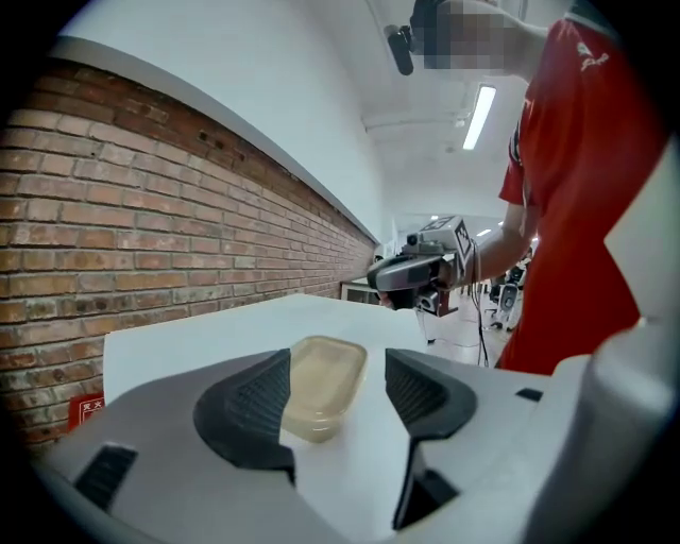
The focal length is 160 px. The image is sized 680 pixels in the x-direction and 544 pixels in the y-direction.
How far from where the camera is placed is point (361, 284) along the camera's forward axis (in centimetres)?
165.2

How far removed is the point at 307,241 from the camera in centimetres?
112.1

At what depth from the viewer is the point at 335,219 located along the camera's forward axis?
1.499 meters

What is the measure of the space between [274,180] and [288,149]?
0.616 feet

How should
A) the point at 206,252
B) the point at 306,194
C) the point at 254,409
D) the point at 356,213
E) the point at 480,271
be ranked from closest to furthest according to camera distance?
the point at 254,409 → the point at 480,271 → the point at 206,252 → the point at 306,194 → the point at 356,213

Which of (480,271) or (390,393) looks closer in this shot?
(390,393)

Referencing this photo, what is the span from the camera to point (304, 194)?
1.023 metres

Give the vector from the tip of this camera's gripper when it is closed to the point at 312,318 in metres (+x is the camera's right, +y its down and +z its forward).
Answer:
(-0.102, 0.101, 0.409)

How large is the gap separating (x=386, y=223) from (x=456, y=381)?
3555 mm

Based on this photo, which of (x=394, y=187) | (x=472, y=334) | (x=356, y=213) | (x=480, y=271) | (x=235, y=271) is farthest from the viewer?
(x=394, y=187)

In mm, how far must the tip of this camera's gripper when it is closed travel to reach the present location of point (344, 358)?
166

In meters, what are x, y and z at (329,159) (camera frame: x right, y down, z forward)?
(-0.080, -0.803, 1.014)

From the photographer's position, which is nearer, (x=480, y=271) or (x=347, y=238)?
(x=480, y=271)

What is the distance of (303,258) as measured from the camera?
108.4 cm

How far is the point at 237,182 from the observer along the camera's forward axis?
1.877 feet

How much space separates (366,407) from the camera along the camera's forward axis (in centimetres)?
17.3

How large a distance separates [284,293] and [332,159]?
1.005m

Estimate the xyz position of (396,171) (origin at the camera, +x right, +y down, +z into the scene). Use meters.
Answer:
(1.217, -2.193, 3.076)

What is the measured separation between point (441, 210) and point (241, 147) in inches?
137.23

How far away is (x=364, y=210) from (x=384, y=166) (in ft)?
6.735

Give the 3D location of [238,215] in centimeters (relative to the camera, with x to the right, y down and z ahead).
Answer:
(-44.3, -24.6, 60.7)

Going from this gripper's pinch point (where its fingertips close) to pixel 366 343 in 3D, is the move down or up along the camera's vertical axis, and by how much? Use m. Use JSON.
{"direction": "down", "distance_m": 0.118}

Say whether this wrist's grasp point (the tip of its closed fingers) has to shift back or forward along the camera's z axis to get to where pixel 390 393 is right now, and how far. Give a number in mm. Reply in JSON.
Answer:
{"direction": "back", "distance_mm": 28}

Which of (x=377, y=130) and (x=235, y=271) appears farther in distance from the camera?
(x=377, y=130)

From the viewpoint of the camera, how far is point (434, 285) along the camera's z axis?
9.26 inches

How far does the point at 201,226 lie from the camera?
0.464m

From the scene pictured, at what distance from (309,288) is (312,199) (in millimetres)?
669
